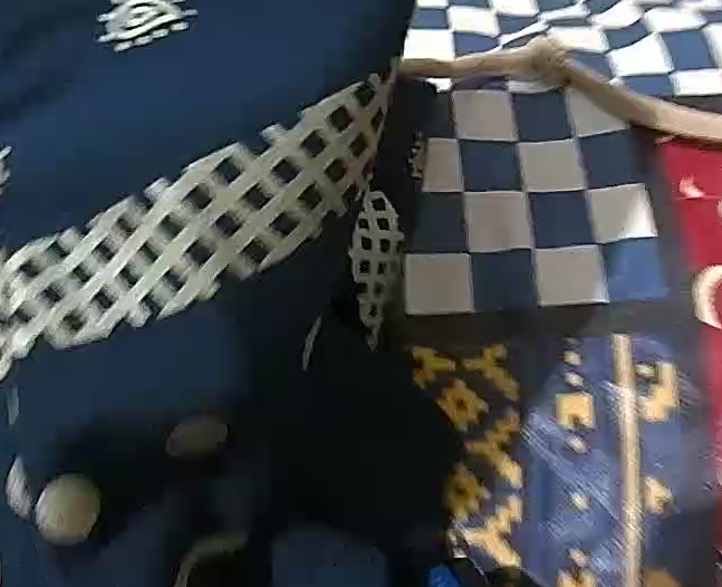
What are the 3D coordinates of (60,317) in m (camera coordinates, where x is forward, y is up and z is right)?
(0.079, -0.002, -0.037)

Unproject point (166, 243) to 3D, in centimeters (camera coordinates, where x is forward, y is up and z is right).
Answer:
(8.4, 0.6, -2.4)

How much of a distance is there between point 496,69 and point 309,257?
0.080m

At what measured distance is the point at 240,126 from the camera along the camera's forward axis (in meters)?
0.086

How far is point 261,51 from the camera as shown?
0.291 ft

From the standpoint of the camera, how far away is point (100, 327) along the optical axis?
8.0 centimetres

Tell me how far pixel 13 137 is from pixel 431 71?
0.098 metres

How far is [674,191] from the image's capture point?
0.406ft

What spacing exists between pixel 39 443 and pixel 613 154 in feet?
0.381

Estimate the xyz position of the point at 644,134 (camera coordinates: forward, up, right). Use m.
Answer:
(0.130, 0.033, 0.059)

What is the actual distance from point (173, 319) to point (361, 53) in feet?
0.147

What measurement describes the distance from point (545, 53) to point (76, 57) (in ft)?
0.320

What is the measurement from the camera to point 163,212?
0.084 m

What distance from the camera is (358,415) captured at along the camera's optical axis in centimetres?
11.2

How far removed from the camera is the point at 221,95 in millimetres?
86

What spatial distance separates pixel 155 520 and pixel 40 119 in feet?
0.183

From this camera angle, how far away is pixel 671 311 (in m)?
0.116

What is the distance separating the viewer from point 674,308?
0.116m
